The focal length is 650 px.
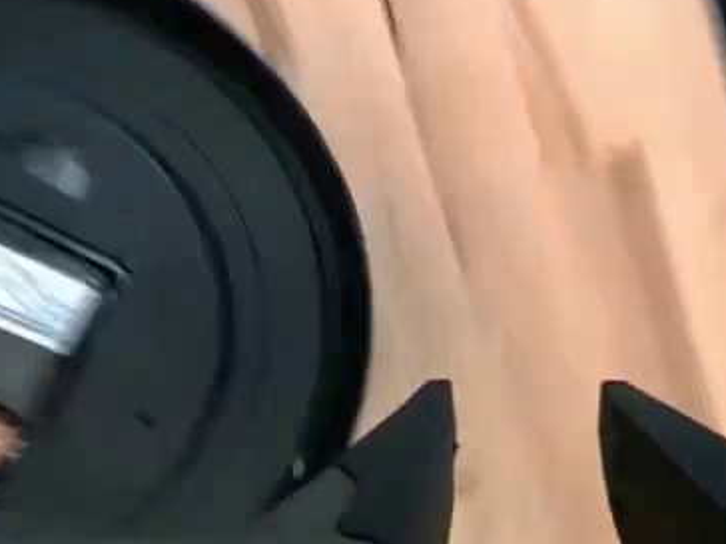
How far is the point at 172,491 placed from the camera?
20.3 centimetres

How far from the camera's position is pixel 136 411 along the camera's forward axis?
201 millimetres

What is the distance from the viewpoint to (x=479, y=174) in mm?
230

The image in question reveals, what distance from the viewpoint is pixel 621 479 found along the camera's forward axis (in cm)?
8.8

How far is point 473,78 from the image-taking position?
0.755 feet

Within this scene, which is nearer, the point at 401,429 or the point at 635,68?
the point at 401,429

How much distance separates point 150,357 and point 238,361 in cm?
2.5

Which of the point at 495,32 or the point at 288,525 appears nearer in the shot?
the point at 288,525

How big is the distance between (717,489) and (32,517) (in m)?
0.19

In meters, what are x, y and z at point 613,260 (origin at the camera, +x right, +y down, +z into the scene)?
(0.097, -0.005, 0.240)

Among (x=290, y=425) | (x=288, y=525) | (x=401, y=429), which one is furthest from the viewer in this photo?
(x=290, y=425)

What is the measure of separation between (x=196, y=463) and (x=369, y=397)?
2.23 inches

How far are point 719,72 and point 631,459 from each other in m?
0.23

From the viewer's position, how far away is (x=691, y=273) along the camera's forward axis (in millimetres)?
247

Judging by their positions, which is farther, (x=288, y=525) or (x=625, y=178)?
(x=625, y=178)

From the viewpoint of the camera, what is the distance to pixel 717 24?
25.3 cm

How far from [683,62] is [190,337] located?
214 mm

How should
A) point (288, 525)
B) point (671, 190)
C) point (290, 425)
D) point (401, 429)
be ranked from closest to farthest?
1. point (288, 525)
2. point (401, 429)
3. point (290, 425)
4. point (671, 190)

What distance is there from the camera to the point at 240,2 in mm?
214

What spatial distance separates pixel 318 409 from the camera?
0.21 meters

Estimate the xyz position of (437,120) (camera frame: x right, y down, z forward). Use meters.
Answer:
(0.027, -0.053, 0.227)

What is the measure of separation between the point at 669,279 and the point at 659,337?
24 millimetres

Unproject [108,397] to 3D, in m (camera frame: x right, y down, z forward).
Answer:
(-0.072, 0.037, 0.200)
